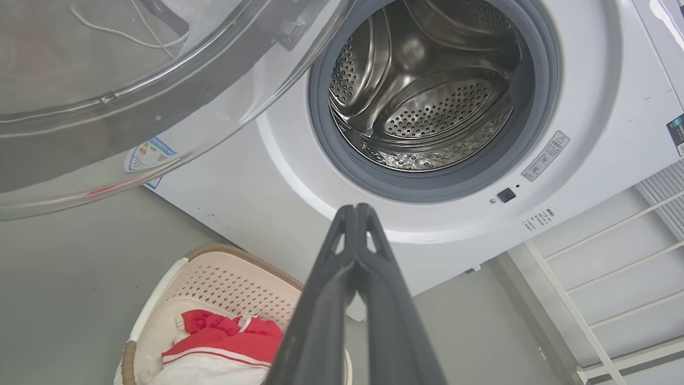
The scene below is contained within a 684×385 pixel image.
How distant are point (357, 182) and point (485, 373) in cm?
96.0

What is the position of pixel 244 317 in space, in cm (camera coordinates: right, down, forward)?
(-16.6, 21.3, 53.0)

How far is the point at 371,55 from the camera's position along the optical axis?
74.7 cm

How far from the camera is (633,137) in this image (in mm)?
389

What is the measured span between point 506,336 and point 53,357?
1504 mm

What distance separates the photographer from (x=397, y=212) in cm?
54.6

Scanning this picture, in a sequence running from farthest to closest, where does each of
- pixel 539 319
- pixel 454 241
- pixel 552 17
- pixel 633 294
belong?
pixel 539 319 → pixel 633 294 → pixel 454 241 → pixel 552 17

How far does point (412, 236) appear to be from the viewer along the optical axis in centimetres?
56.2

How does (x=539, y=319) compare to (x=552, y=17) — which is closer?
(x=552, y=17)

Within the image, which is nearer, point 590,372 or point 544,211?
point 544,211

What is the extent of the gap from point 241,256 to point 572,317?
179.1 cm

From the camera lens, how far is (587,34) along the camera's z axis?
0.34 meters

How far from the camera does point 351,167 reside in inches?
20.17

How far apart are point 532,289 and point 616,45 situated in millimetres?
1658

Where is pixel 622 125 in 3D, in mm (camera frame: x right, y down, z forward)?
(384, -92, 383)

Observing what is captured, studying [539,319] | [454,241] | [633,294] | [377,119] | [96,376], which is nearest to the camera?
[96,376]

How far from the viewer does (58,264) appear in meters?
0.46

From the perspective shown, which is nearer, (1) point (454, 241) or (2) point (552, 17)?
(2) point (552, 17)

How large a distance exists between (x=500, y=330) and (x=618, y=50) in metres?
1.31

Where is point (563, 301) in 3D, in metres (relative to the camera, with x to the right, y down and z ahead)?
(1.172, 0.577, 1.515)

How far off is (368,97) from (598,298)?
5.077 ft

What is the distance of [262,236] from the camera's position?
61.1 centimetres

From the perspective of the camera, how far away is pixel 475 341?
111.0 cm
